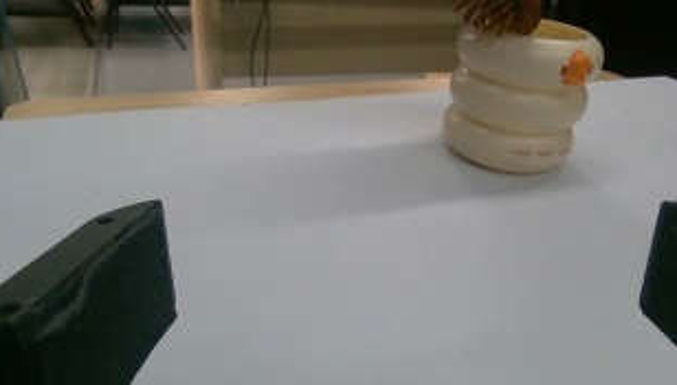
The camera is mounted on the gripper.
Question: Out of the spot at pixel (526, 9) and the spot at pixel (379, 146), which one is the farther away?
[A] the spot at pixel (526, 9)
[B] the spot at pixel (379, 146)
Answer: [B]

Question: Out of the spot at pixel (425, 126) and the spot at pixel (508, 170), which one is the farther away?
[A] the spot at pixel (508, 170)
[B] the spot at pixel (425, 126)
Answer: [B]

Question: Out of the spot at pixel (438, 152) and the spot at pixel (319, 245), which one is the farther away?
[A] the spot at pixel (438, 152)
[B] the spot at pixel (319, 245)
Answer: [A]

Question: Tell me how far into the scene the spot at pixel (504, 234) sits, measured from the camera.
[A] 29 centimetres
[B] 55 centimetres
Answer: [A]

Question: The spot at pixel (504, 234) from the spot at pixel (526, 9), distance?
[A] 8 centimetres
[B] 44 centimetres
[C] 14 centimetres
[D] 25 centimetres
Answer: [C]

